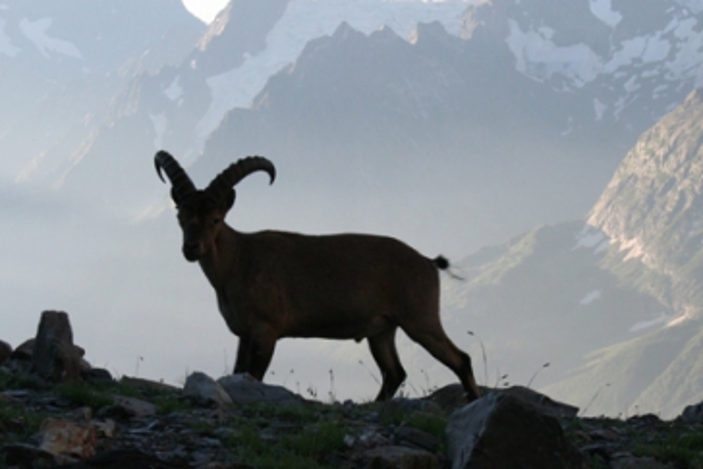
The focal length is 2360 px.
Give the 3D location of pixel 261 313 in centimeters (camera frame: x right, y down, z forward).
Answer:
(-124, 109, 3245)

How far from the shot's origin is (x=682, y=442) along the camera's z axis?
77.2 ft

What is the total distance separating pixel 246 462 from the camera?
1784 cm

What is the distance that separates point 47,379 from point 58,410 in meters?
4.57

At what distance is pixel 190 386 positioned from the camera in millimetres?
25321

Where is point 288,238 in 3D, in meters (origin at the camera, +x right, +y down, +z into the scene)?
(-0.91, 0.06, 33.97)

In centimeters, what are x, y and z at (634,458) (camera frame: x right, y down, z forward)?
(254, 201, 2114)

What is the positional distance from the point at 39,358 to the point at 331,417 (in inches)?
270

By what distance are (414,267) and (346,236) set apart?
1.23 metres

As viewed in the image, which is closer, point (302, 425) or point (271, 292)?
point (302, 425)

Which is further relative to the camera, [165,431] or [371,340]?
[371,340]

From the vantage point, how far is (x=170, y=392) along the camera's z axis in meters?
26.9

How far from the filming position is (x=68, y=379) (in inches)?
1051

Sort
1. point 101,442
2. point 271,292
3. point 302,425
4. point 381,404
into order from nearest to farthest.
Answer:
point 101,442
point 302,425
point 381,404
point 271,292

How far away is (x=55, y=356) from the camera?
27.5 meters

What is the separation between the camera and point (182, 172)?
1308 inches

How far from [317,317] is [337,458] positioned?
13.6 m

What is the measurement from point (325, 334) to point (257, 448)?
49.6 ft

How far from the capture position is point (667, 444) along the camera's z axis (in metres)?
22.5

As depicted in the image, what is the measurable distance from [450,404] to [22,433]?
11809 mm

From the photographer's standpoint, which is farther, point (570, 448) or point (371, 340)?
point (371, 340)

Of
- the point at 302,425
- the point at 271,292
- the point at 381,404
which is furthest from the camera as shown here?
the point at 271,292

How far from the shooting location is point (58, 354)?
2726 cm
